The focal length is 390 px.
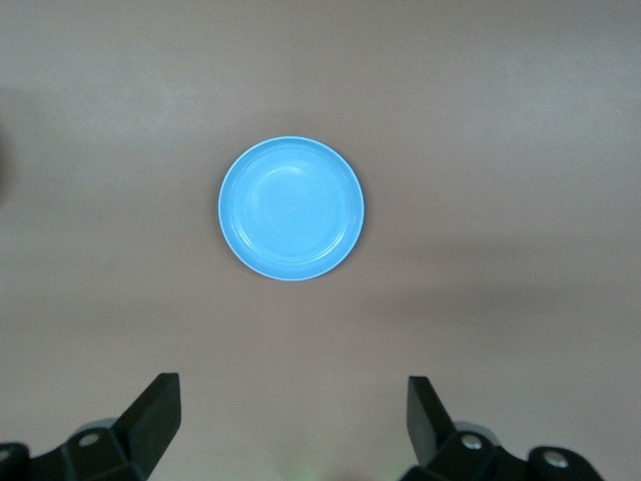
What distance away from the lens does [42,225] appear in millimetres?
551

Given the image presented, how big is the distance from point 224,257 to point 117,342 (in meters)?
0.214

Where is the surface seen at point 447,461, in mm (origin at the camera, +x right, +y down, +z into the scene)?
(31, 55, 97)

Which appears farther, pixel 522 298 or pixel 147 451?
pixel 522 298

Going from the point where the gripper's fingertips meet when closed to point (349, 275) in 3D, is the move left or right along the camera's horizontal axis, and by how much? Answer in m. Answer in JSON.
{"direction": "right", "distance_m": 0.049}

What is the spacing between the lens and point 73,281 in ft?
1.857

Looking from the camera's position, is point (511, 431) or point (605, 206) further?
point (511, 431)

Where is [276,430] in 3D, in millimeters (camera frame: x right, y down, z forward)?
(-72, 297, 610)

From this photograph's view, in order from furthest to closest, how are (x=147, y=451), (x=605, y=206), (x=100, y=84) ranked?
(x=605, y=206) > (x=100, y=84) > (x=147, y=451)

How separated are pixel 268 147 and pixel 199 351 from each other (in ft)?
1.052

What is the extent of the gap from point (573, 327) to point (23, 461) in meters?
0.675

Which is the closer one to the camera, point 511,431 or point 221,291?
point 221,291

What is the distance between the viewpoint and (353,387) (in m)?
0.598

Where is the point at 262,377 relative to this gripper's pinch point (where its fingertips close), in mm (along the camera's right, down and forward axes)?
(-81, 148, 431)

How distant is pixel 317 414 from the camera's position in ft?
1.986

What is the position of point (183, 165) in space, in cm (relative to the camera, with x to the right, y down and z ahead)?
(-19.3, -10.6, 53.8)

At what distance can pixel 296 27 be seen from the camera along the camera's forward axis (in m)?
0.507

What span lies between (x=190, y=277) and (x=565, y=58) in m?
0.603

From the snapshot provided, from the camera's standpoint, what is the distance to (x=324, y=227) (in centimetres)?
55.2

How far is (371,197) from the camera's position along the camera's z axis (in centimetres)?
55.1

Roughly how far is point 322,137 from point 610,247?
1.489 ft

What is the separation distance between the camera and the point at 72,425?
1.981 feet

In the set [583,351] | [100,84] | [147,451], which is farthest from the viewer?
[583,351]

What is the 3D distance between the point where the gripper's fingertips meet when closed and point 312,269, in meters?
0.388

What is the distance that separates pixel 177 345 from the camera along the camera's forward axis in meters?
0.585

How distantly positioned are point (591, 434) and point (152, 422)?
0.736 m

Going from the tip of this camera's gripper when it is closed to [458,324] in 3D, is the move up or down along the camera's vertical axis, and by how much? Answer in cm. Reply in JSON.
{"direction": "down", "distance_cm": 6.4}
